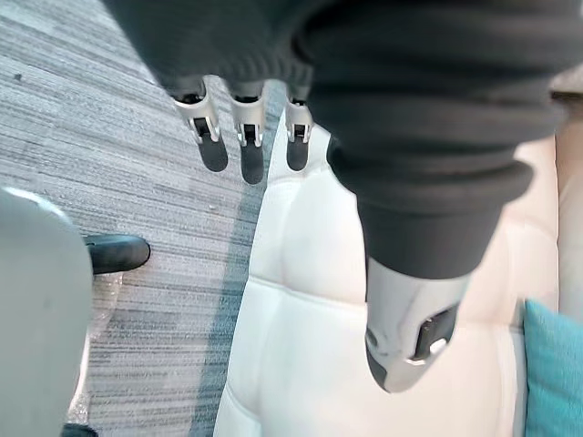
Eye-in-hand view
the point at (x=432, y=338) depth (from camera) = 2.9 in.
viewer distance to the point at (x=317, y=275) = 13.8 in.
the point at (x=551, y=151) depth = 21.2 in.
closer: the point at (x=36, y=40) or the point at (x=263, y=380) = The point at (x=263, y=380).
